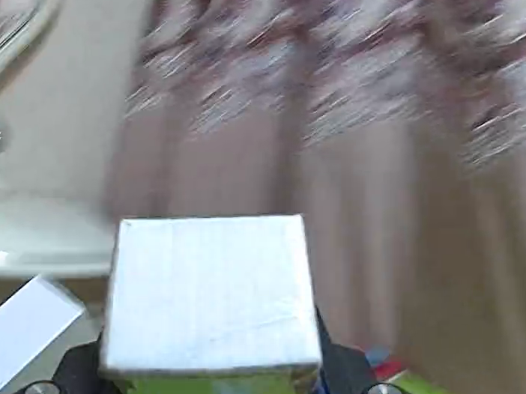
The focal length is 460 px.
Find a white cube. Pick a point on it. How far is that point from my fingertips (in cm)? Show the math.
Where the fingertips would meet: pixel (219, 315), depth: about 12.9 cm
White cube: pixel (210, 317), depth: about 8.3 cm
Forward = object depth - fingertip depth = 8.3 - 12.9 = -4.6 cm
Right of the fingertips: about -0.2 cm
Down from the fingertips: about -1.3 cm
Straight-line distance = sqrt(forward^2 + right^2 + down^2) = sqrt((-4.6)^2 + (-0.2)^2 + (-1.3)^2) = 4.8 cm
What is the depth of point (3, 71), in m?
0.904
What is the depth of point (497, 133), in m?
0.552
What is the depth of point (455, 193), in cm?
62.3
